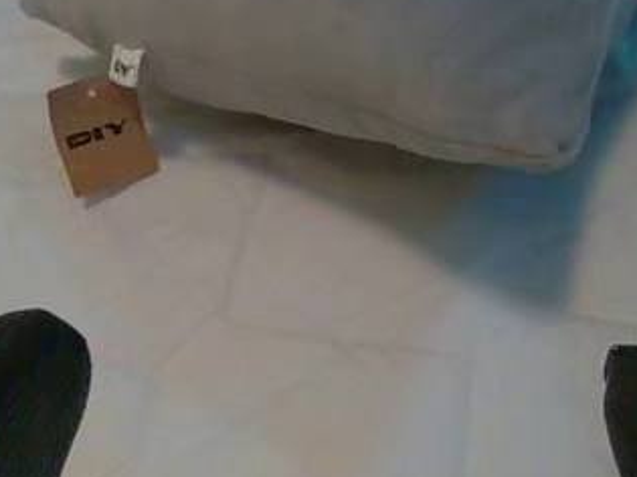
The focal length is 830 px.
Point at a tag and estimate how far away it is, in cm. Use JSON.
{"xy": [98, 128], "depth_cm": 33.2}
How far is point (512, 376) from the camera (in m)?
0.263
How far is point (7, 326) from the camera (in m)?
0.092
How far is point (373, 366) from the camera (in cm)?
27.5
